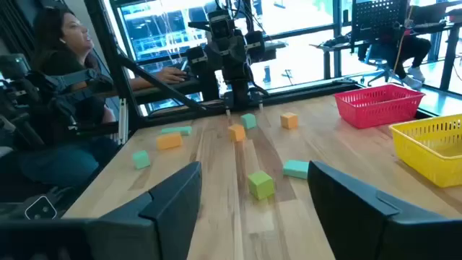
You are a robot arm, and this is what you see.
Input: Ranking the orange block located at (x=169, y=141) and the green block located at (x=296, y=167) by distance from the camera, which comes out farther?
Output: the orange block
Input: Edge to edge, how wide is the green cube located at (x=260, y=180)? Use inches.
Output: 1.6 in
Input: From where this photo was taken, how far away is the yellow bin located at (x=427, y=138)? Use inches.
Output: 15.5 in
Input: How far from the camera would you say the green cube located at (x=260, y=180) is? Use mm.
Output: 360 mm
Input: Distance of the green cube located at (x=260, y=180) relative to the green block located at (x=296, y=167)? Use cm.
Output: 7.8 cm
